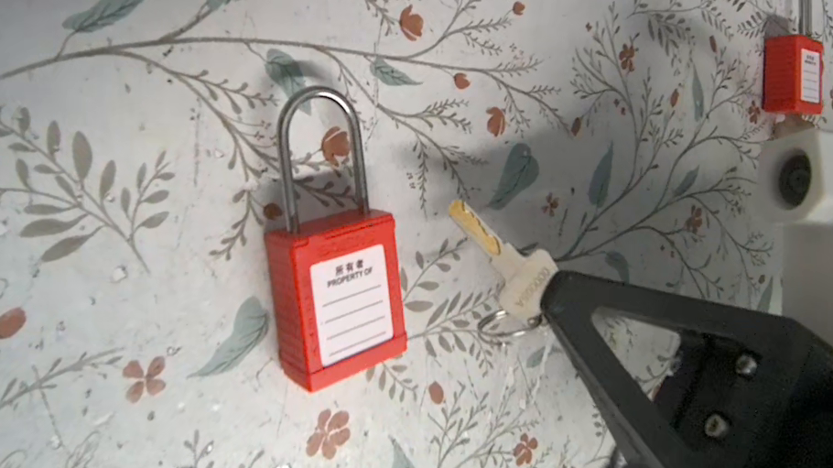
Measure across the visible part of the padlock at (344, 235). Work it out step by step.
Physical size ≈ 4.1 cm
Endpoints: (266, 245), (395, 229)
Apparent size = √((395 - 266)² + (245 - 229)²) = 130 px
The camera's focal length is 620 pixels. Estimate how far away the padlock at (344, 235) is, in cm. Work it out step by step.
Distance = focal length × physical size / apparent size = 620 × 4.1 / 130 = 19.6 cm
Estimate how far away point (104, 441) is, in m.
0.172
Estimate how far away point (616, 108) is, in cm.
30.7
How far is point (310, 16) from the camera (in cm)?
20.6
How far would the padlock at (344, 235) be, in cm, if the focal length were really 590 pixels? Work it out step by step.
Distance = focal length × physical size / apparent size = 590 × 4.1 / 130 = 18.6 cm
